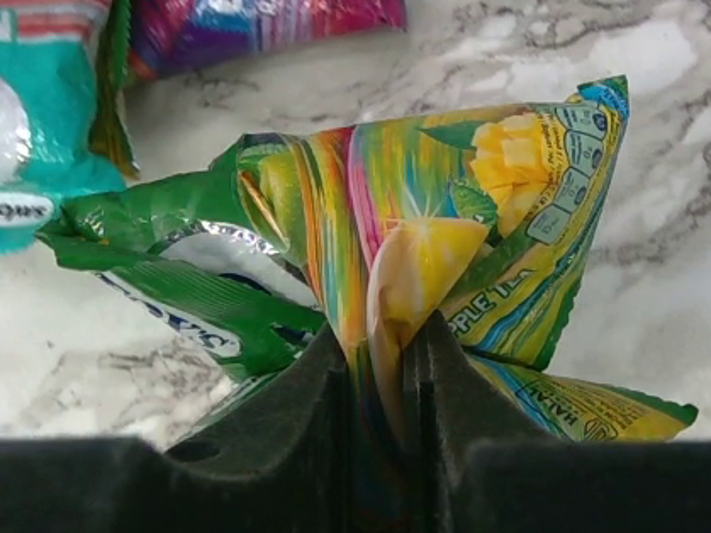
Give a pixel on a green-yellow snack packet, and its distance along the optical axis in centimetres. It may not be in the frame, in which case answer "can't see it".
Answer: 457,213, 12 cm
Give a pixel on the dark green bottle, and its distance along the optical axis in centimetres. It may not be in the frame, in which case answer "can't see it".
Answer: can't see it
Is point 691,2 nearer than 10 cm to the camera or not? (yes/no)
Answer: No.
